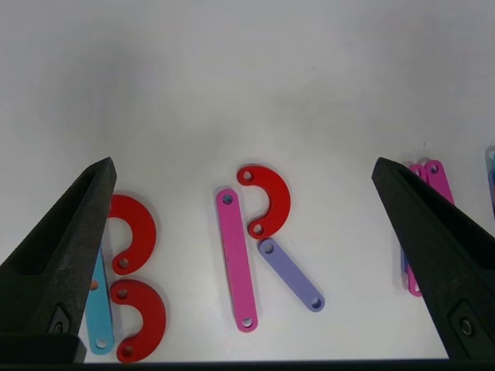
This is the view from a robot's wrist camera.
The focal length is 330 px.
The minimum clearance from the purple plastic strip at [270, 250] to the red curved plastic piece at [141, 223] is 3.7 in.
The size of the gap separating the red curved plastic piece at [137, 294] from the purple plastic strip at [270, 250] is 3.9 in.
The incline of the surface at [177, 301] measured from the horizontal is 0°.
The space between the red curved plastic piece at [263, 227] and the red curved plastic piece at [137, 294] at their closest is 3.9 in.
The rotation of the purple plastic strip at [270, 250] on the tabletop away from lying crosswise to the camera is 49°.
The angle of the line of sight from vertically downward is 12°.
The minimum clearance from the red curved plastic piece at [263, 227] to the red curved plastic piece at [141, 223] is 3.2 in.
